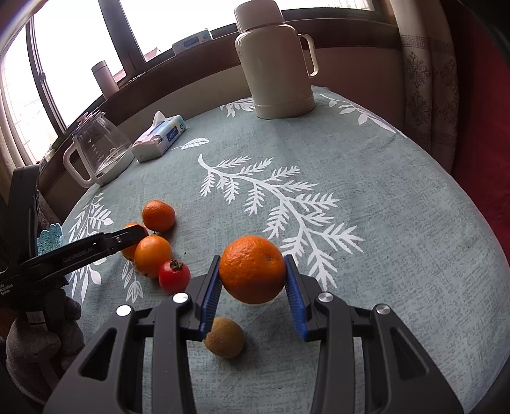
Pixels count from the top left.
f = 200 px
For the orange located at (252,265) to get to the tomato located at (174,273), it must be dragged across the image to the left.
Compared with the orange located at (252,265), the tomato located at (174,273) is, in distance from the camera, farther.
